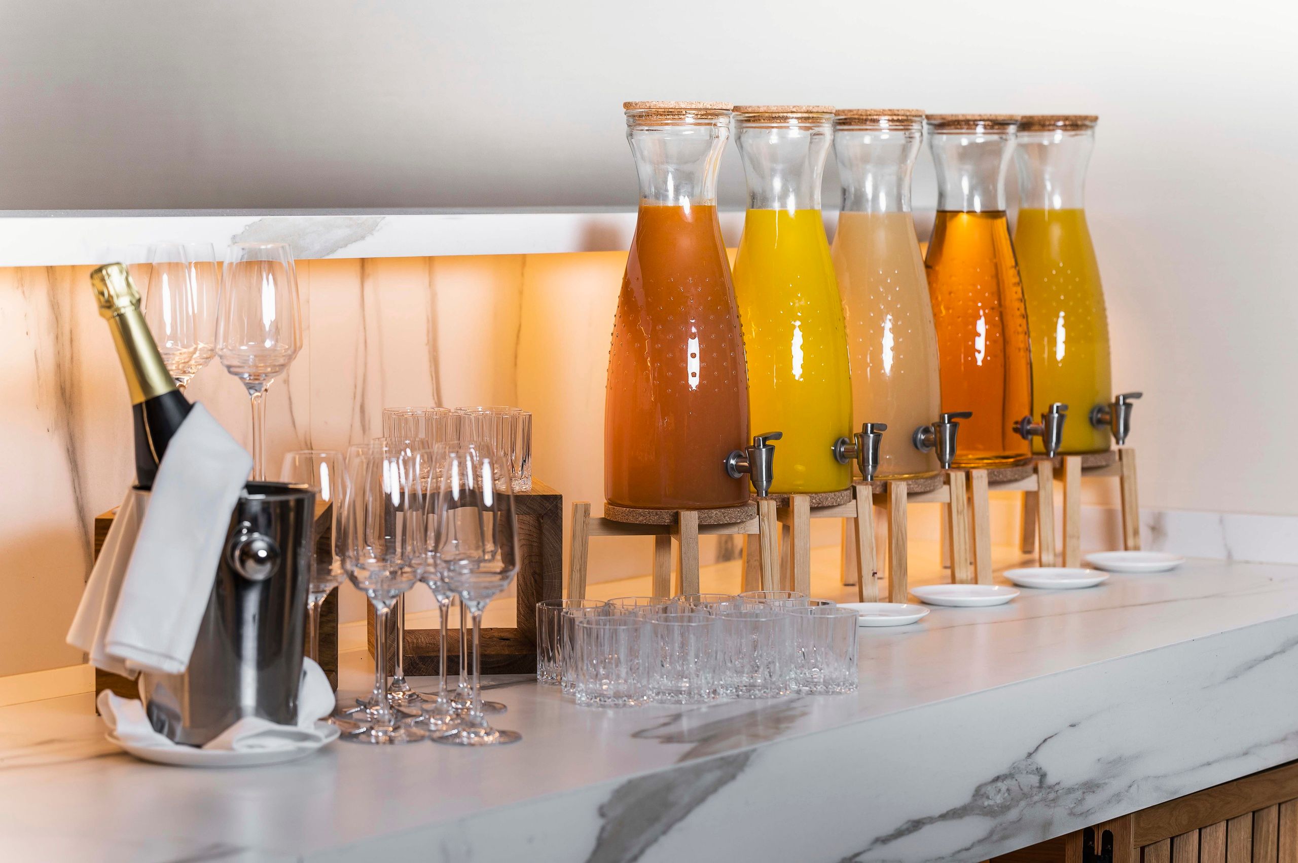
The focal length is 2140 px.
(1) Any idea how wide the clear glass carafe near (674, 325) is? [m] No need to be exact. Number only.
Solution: 0.11
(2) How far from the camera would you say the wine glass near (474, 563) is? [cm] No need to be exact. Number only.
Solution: 157
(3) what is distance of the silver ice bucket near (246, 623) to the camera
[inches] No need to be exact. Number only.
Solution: 60
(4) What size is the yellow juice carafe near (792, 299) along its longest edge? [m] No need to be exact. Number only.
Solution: 0.37
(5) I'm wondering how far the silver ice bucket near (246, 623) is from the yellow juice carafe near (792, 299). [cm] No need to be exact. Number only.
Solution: 71
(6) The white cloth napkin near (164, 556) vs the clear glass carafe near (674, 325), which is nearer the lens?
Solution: white cloth napkin
